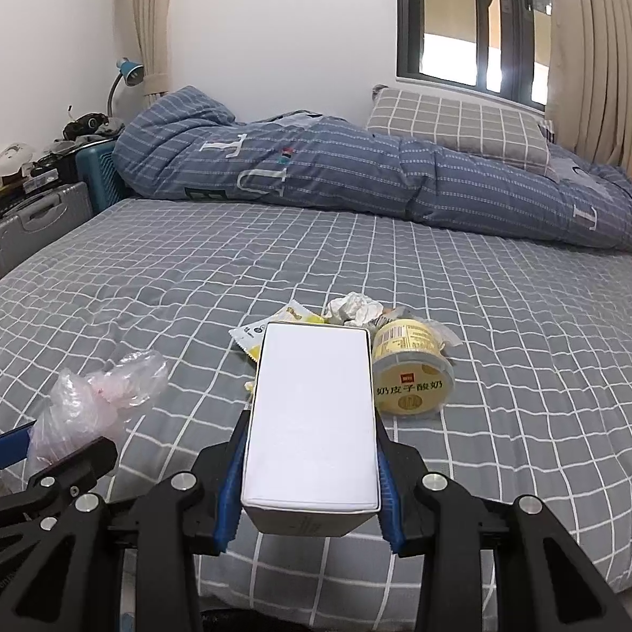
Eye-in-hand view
- For the crumpled white tissue and the yellow yogurt cup to be equally far from the camera by moving only the crumpled white tissue, should the crumpled white tissue go toward the camera or away from the camera?
- Toward the camera.
- Adding atmospheric haze in post, where far objects fade toward gray, which of the yellow yogurt cup or the crumpled white tissue would fade more toward gray?
- The crumpled white tissue.
